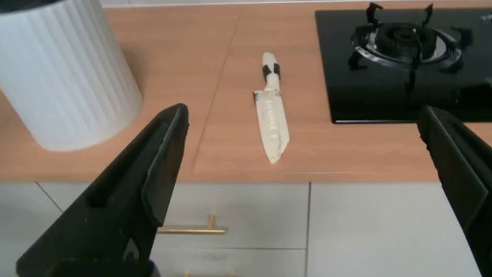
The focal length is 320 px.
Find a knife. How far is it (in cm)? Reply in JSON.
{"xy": [271, 120], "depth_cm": 45.6}
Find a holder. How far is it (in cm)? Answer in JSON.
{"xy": [57, 58], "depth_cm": 36.2}
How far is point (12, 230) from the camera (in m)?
0.547
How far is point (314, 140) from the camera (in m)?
0.439
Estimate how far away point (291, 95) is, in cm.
51.6
